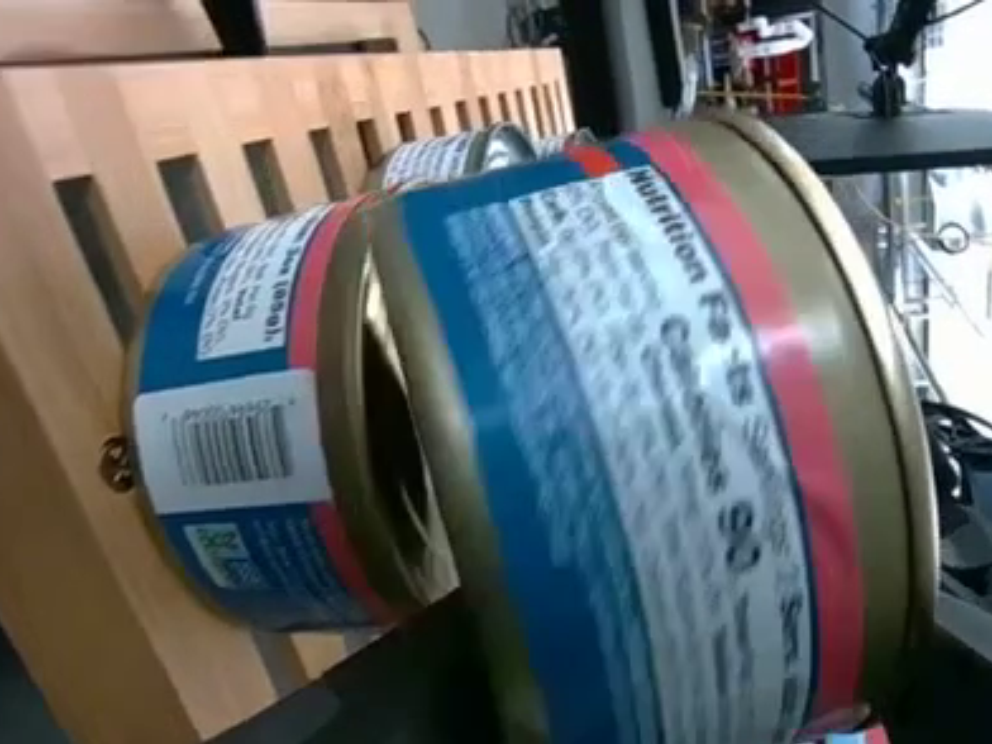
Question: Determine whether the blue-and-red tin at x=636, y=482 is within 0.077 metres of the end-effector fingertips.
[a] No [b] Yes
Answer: b

